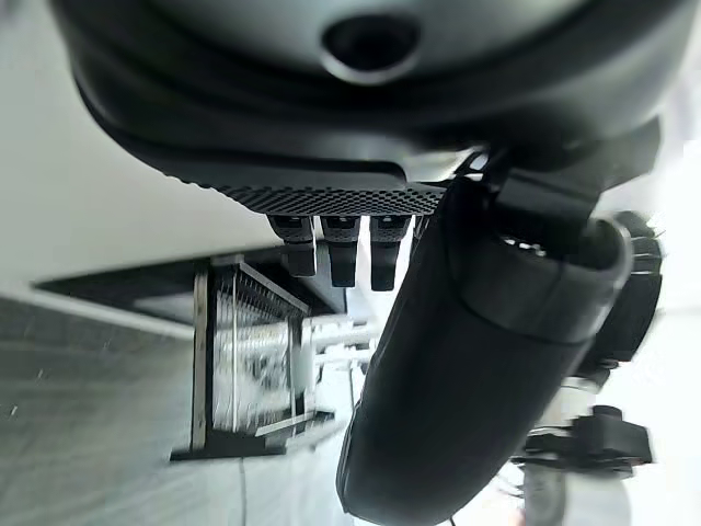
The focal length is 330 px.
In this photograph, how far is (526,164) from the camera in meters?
0.062

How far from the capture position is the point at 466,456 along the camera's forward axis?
8.0 cm

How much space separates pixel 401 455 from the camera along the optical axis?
82mm

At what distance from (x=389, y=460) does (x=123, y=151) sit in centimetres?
39.8

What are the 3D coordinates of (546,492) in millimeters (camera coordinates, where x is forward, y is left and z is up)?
(363, -195, -236)

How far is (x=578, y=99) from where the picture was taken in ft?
0.171

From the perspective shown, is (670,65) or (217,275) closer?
(670,65)

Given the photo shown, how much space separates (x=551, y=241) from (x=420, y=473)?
6.3 cm

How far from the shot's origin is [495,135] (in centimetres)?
6.0

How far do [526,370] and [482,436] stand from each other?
0.020 m

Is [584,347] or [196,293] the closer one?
[584,347]

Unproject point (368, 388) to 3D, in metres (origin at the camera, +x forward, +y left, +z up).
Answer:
(0.093, 0.000, -0.031)

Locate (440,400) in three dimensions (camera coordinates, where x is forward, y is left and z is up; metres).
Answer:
(0.080, -0.018, -0.030)

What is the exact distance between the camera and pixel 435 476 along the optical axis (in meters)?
0.082

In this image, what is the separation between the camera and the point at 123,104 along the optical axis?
0.188ft

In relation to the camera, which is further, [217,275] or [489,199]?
[217,275]

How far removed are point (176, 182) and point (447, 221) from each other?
1.347 ft

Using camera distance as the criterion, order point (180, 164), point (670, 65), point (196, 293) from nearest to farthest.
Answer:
1. point (670, 65)
2. point (180, 164)
3. point (196, 293)

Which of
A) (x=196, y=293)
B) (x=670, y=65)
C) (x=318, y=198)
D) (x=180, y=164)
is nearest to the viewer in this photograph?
(x=670, y=65)

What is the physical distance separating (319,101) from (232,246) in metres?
0.539

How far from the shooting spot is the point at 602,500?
1.162ft

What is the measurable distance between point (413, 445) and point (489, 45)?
8.2 centimetres

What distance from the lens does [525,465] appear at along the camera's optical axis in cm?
37.7
